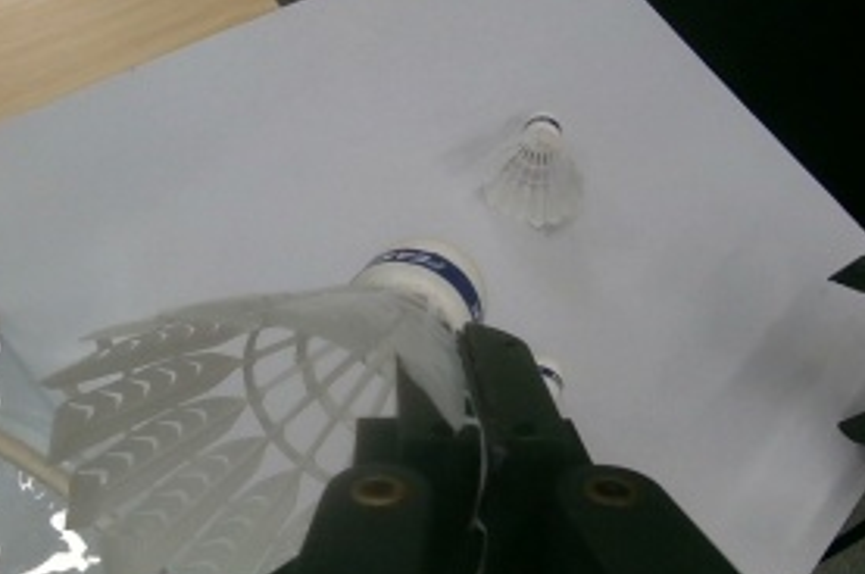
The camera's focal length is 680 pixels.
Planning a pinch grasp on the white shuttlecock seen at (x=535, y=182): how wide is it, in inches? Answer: About 2.7 in
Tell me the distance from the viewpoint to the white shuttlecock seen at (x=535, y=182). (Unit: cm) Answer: About 45.7 cm
